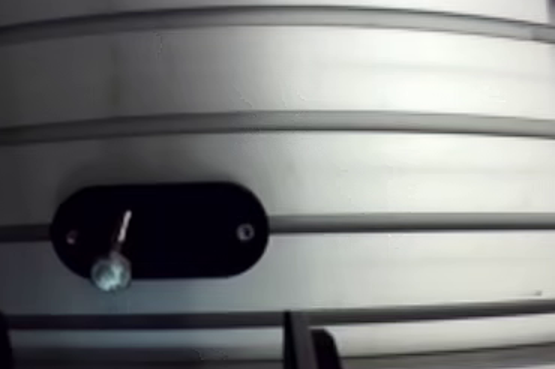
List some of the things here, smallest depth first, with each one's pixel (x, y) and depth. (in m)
- metal bolt: [111, 272], 0.229 m
- black oval plate: [203, 230], 0.266 m

